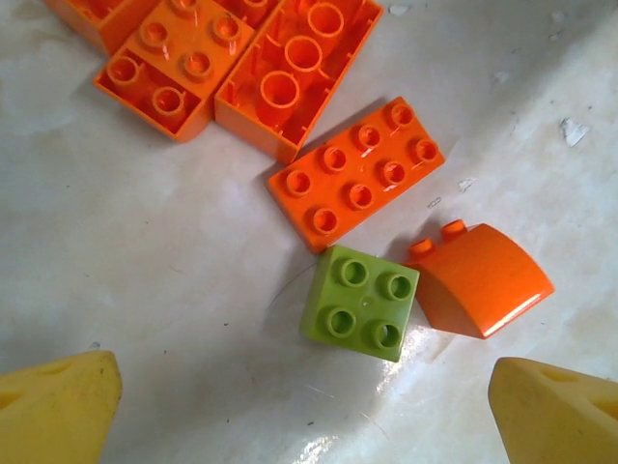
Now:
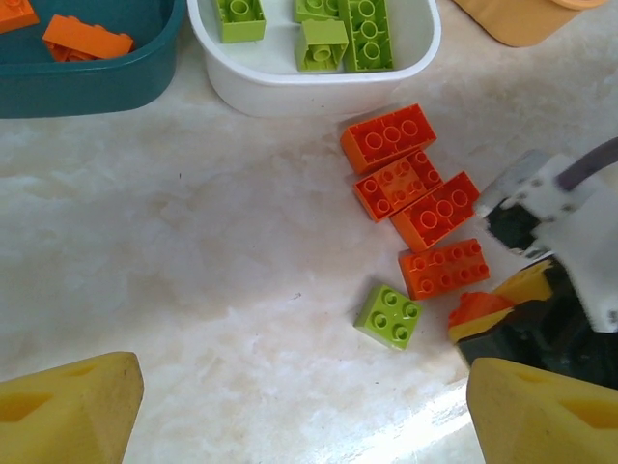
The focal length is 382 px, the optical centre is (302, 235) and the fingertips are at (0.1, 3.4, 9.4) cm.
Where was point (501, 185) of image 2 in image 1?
out of view
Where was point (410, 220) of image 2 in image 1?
[242, 108]
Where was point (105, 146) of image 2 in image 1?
out of view
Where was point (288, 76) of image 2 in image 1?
out of view
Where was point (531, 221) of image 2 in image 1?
out of view
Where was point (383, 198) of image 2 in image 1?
[164, 85]
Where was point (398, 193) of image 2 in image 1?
[192, 61]
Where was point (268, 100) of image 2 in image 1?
out of view
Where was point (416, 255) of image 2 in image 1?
[288, 169]
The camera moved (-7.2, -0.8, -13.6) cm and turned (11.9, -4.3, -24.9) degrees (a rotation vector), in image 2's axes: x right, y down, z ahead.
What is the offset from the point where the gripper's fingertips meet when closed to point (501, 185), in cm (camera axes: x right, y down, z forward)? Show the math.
Same point in image 1: out of view, so can't triangulate
Estimated depth ≈ 16.7 cm
Right of the camera = (x - centre x) × depth / focal length = (501 - 302) × 16.7 / 382 = 8.7 cm
Down from the camera = (y - centre y) × depth / focal length = (185 - 235) × 16.7 / 382 = -2.2 cm
From the fingertips = (right, down, depth) - fingertips = (8.7, -2.2, 16.7) - (0.1, 3.4, 9.4) = (8.6, -5.6, 7.3) cm
Between the fingers? no
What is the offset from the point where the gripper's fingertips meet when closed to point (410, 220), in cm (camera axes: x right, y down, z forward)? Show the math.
Same point in image 1: (242, 108)
Lens distortion: small
Without the rotation = (242, 108) rotated by (-11.9, 4.3, 24.9) degrees = (312, 183)
Disparity in x = 312 - 410 = -98 px
Pixels from centre = 312 - 302 = 10 px
Depth = (focal length × move right - pixels from centre × move ahead) / disparity = (382 × (-7.2) - 10 × (-13.6)) / (-98) = (-2750.4 - (-136)) / (-98) = -2614.4 / (-98) = 26.7 cm
Right of the camera = (x - centre x) × depth / focal length = (410 - 302) × 26.7 / 382 = 7.5 cm
Down from the camera = (y - centre y) × depth / focal length = (220 - 235) × 26.7 / 382 = -1.0 cm
From the fingertips = (right, down, depth) - fingertips = (7.5, -1.0, 26.7) - (0.1, 3.4, 9.4) = (7.4, -4.4, 17.3) cm
Between the fingers? no
